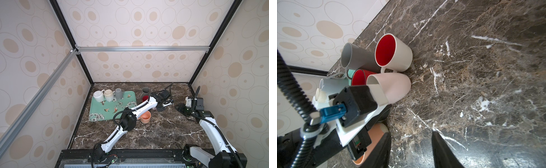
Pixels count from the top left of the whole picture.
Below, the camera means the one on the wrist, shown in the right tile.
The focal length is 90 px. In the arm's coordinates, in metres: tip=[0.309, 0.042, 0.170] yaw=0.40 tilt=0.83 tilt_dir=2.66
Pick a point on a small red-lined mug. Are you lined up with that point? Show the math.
Small red-lined mug: at (358, 77)
Going straight down, the gripper lands at: (448, 113)
Error right in the image ≈ -0.283 m
Error up in the image ≈ 0.102 m
Image right, in the arm's axes = (cos(yaw), sin(yaw)) = (cos(0.40), sin(0.40)) = (0.921, 0.389)
Image up, in the arm's axes = (-sin(yaw), cos(yaw)) = (-0.389, 0.921)
Move = error right · image right + error up · image up = -0.283 · (0.921, 0.389) + 0.102 · (-0.389, 0.921) = (-0.300, -0.016) m
New position = tip + move = (0.309, 0.042) + (-0.300, -0.016) = (0.009, 0.026) m
Length of the move = √((-0.300)² + (-0.016)²) = 0.300 m
Lined up (within 0.02 m)? 0.300 ≥ 0.02, so no
